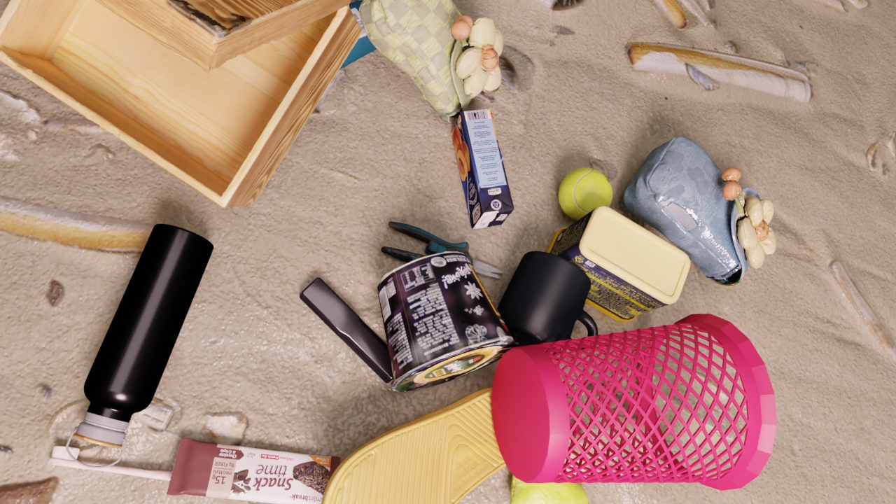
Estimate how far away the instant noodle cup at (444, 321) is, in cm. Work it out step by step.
Edges: (391, 386), (513, 339)
Actual span ~ 13.7 cm
Apparent span = sqrt((513 - 391)**2 + (386 - 339)**2) = 131 px
Focal length ~ 640 px
Distance from the camera = focal length * actual span / apparent span = 640 * 13.7 / 131 = 66.9 cm
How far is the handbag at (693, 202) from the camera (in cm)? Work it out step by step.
Edges: (636, 173), (748, 267)
Actual span ~ 18.2 cm
Apparent span = sqrt((748 - 636)**2 + (267 - 173)**2) = 146 px
Distance from the camera = focal length * actual span / apparent span = 640 * 18.2 / 146 = 79.8 cm
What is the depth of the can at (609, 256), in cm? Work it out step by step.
Edges: (556, 231), (675, 302)
Actual span ~ 16.1 cm
Apparent span = sqrt((675 - 556)**2 + (302 - 231)**2) = 139 px
Distance from the camera = focal length * actual span / apparent span = 640 * 16.1 / 139 = 74.1 cm
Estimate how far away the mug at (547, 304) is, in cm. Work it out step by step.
Edges: (501, 317), (591, 317)
Actual span ~ 10.3 cm
Apparent span = 591 - 501 = 90 px
Distance from the camera = focal length * actual span / apparent span = 640 * 10.3 / 90 = 73.2 cm
